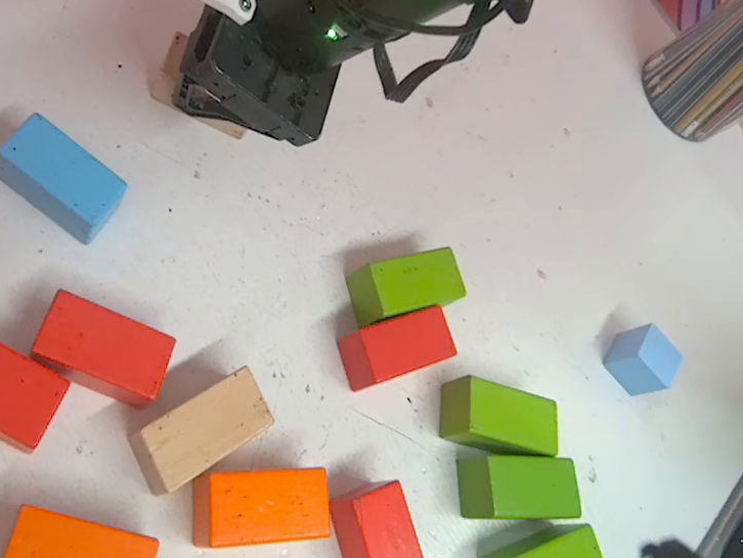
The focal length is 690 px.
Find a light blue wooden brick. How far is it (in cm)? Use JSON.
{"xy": [45, 164], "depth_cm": 33.9}
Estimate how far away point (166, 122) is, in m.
0.401
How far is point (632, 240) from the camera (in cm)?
51.7
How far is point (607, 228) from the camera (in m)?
0.512
